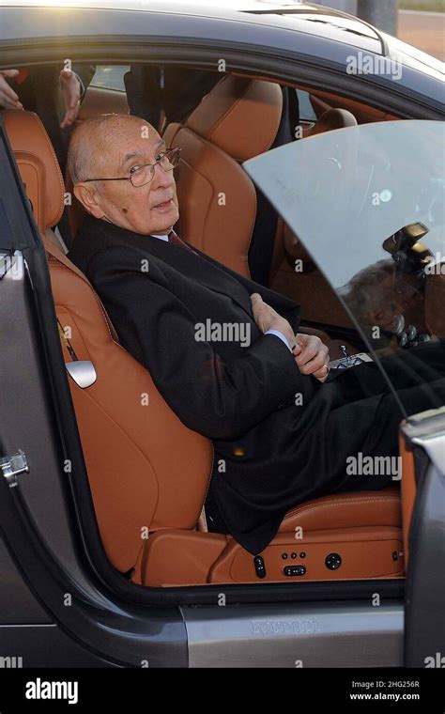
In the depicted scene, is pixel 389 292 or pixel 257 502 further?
pixel 257 502

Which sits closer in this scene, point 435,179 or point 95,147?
point 435,179

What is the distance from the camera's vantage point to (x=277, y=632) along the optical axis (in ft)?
6.25

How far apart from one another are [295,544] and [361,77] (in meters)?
0.95

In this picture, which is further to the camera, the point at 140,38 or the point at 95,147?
the point at 95,147

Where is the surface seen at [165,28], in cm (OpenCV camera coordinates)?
(-10, -59, 185)

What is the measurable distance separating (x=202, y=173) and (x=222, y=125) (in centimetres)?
17

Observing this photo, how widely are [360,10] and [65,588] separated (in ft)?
18.8

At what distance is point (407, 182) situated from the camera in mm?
1849

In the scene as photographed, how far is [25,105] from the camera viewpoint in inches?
123

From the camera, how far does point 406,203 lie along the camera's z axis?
72.2 inches

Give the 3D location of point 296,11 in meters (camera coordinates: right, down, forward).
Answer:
(0.15, -0.71, 2.11)

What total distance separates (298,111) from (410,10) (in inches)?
478

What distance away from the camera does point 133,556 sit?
6.89ft

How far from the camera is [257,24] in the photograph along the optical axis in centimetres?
191

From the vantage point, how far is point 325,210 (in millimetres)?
1762

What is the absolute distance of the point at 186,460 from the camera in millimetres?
2068

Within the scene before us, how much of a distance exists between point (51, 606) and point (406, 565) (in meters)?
0.65

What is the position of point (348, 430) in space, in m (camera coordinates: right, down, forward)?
(0.28, 0.16, 2.26)

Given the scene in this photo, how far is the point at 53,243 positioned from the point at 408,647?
40.7 inches

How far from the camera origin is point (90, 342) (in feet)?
6.47
